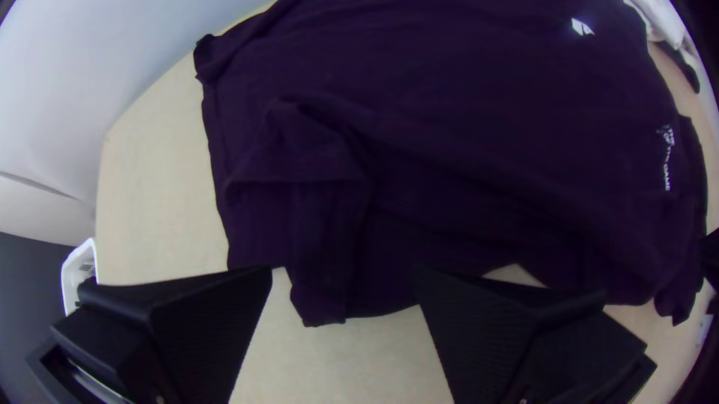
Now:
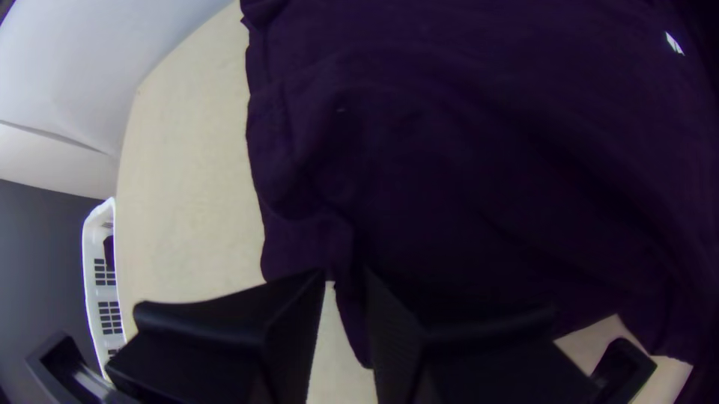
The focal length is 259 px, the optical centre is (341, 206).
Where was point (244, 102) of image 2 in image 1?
[205, 146]
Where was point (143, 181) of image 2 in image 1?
[122, 218]
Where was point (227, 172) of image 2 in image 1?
[196, 203]
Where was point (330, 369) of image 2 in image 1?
[290, 344]
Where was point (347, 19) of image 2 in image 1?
[278, 74]
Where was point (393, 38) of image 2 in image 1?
[311, 88]
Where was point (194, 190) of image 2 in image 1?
[169, 220]
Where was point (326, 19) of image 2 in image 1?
[263, 76]
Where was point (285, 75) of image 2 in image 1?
[234, 124]
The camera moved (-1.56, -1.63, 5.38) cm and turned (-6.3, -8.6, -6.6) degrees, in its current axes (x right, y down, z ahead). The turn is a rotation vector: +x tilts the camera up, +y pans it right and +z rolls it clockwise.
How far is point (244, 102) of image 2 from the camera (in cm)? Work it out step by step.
Same point in image 1: (205, 146)
Lens distortion: too large to triangulate
Depth by eye ≈ 18.6 cm
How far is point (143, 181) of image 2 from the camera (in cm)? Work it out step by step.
Same point in image 1: (122, 218)
Lens distortion: too large to triangulate
Depth by eye ≈ 25.2 cm
